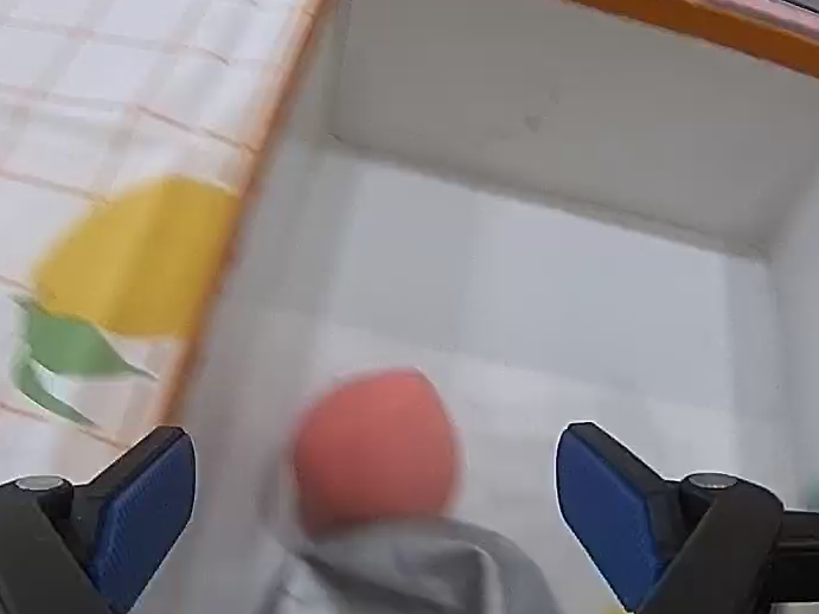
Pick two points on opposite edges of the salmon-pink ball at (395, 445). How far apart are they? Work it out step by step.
Real size ≈ 4.8 cm
Edges: (291, 461), (456, 436)
Size in the image = √((456 - 291)² + (461 - 436)²) = 167 px
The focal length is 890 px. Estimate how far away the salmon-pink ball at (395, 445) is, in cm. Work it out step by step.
Depth = focal length · real size / size in the image = 890 · 4.8 / 167 = 25.6 cm
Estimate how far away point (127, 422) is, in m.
0.279
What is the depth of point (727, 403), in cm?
32.0
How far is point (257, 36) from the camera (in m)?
0.410
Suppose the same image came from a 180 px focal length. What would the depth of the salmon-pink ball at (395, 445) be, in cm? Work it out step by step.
Depth = focal length · real size / size in the image = 180 · 4.8 / 167 = 5.2 cm
